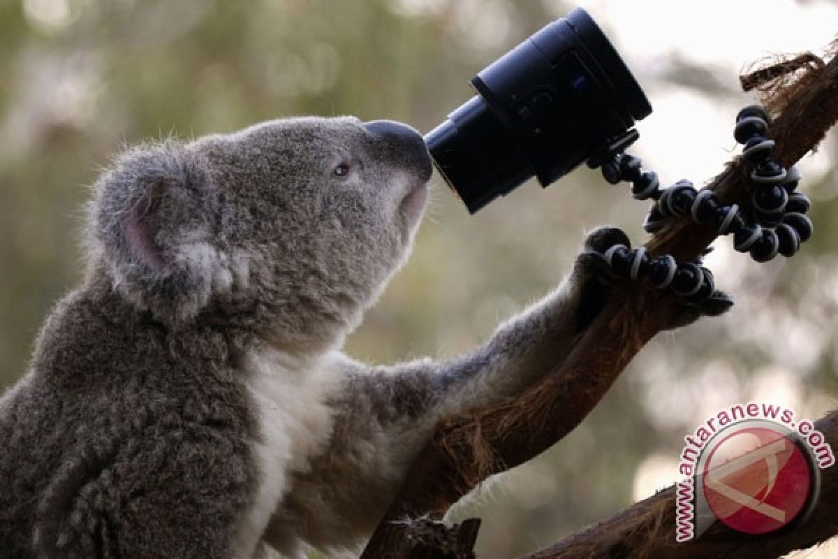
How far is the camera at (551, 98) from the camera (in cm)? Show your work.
Endpoints: (445, 181), (624, 62)
Physical span ≈ 9.5 cm
Span in pixels = sqrt((624 - 445)^2 + (181 - 62)^2) = 215 px
Focal length ≈ 6010 px
Depth = focal length * physical span / span in pixels = 6010 * 9.5 / 215 = 265.6 cm
